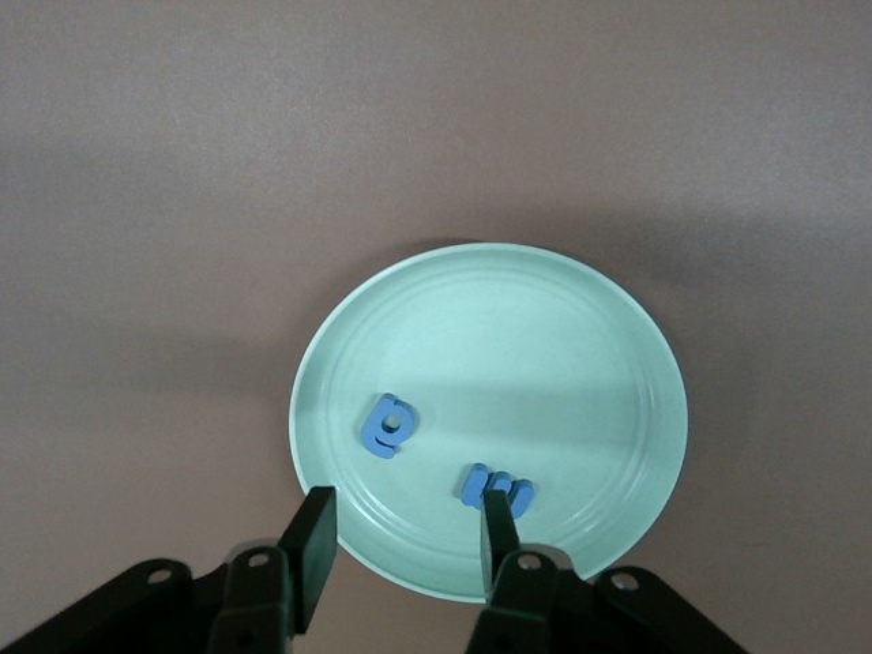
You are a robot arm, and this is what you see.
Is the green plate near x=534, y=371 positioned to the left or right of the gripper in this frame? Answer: Right for the green plate near x=534, y=371.
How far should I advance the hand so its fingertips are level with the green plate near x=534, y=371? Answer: Around 5 inches to go.
